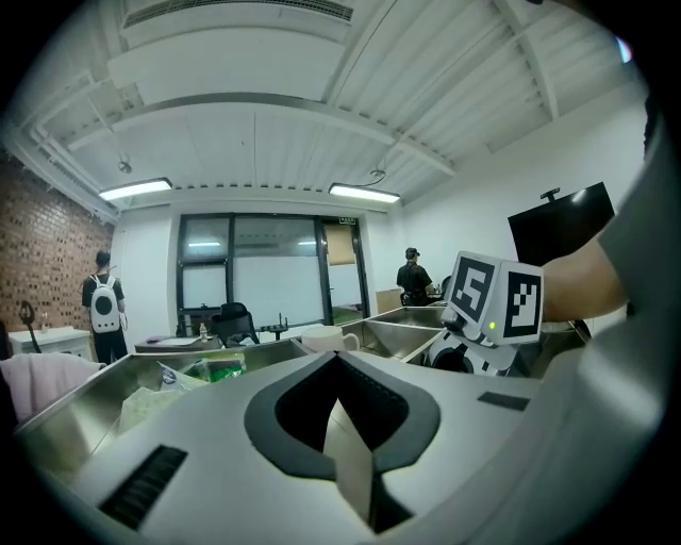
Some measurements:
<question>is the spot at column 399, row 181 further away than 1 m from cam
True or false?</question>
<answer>true</answer>
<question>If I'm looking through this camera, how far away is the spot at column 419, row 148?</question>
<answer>about 1.80 m</answer>
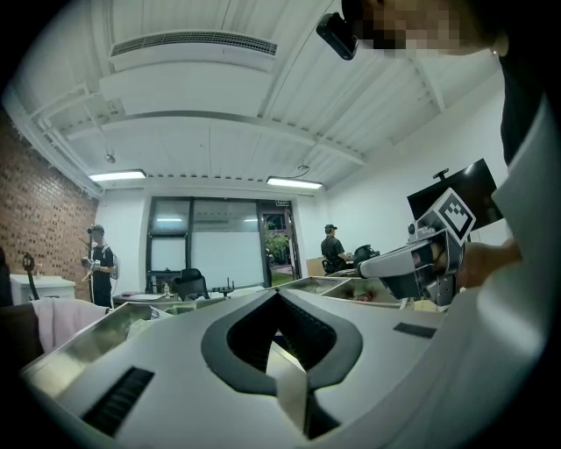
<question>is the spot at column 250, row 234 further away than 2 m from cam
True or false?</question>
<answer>true</answer>
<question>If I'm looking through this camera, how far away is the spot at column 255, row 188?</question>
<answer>about 3.13 m</answer>
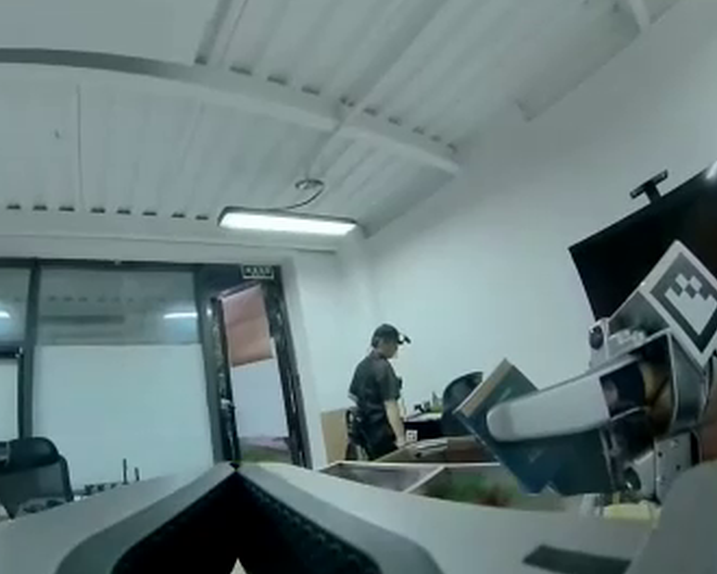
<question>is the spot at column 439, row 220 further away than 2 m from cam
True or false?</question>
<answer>true</answer>
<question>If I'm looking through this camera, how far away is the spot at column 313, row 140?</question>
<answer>about 2.48 m</answer>
